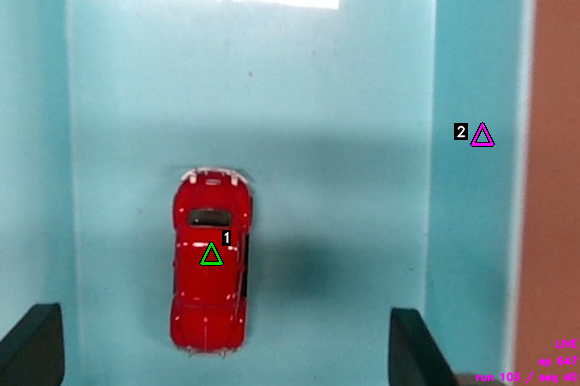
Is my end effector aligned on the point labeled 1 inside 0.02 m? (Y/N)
N.

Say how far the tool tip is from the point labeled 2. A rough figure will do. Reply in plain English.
It's 0.17 m.

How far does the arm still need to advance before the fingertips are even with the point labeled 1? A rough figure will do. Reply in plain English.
0.14 m.

